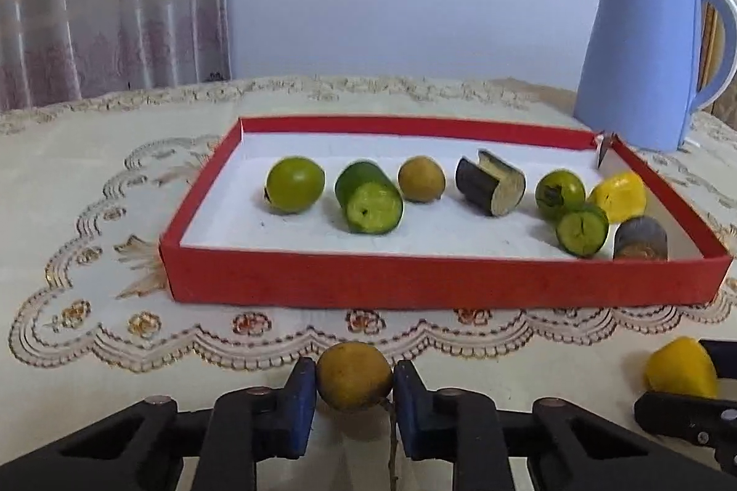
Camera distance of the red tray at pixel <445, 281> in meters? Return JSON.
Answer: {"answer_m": 0.204}
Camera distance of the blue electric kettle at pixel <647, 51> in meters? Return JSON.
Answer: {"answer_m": 0.408}
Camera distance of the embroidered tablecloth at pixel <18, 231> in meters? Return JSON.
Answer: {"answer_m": 0.268}
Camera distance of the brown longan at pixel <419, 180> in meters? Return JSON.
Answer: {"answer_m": 0.287}
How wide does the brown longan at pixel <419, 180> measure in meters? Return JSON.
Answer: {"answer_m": 0.031}
